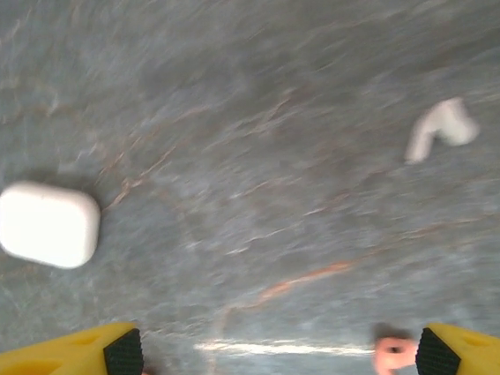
1. With the white case at [48, 224] as the reference, is the white earbud at [442, 128] to its left or right in the image?
right
2. Vertically in the frame, which direction is the pink earbud at [393, 357] from the white case at [48, 224]: down or up?
down
3. From the camera's view, does the gripper sit left or right of the pink earbud at [393, 357]?
left
